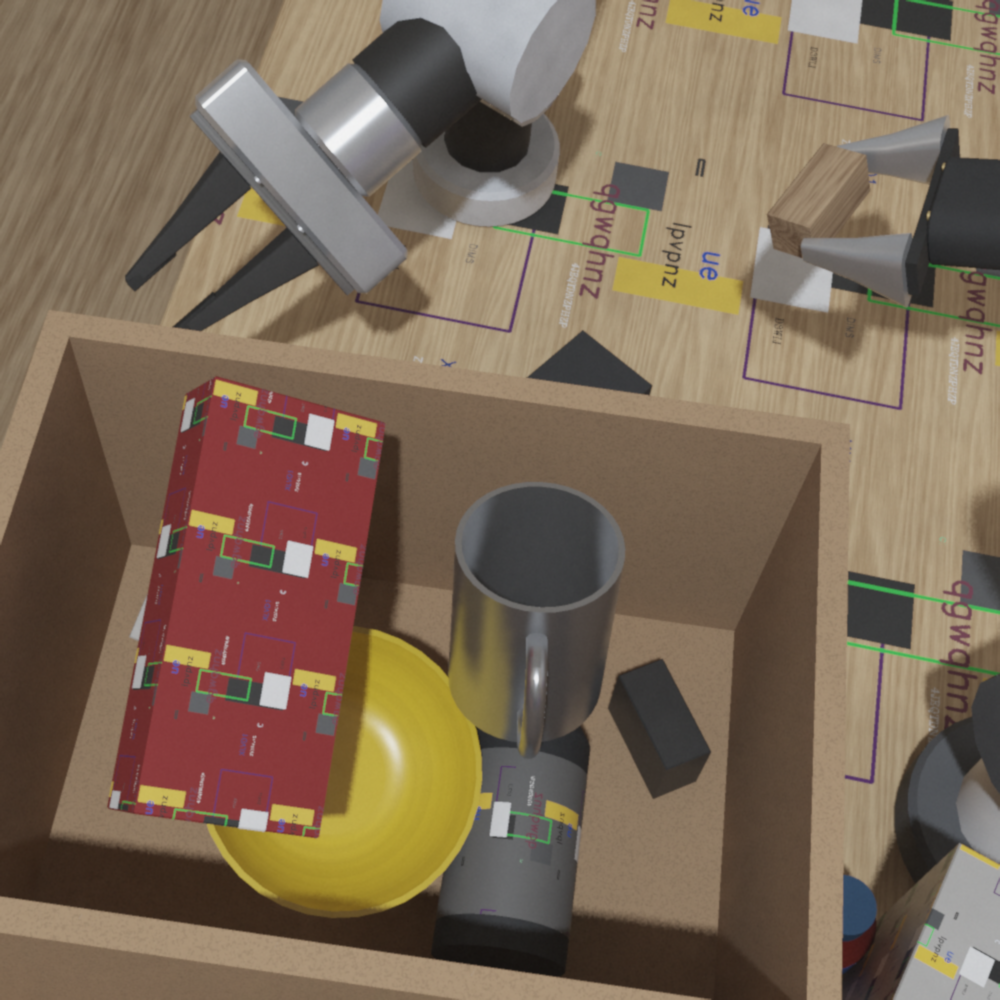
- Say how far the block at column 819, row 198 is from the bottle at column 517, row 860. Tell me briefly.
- Close to 37.0 cm.
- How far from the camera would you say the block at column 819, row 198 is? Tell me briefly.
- It's 79.9 cm away.
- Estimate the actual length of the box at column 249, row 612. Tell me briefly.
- 19.0 cm or so.
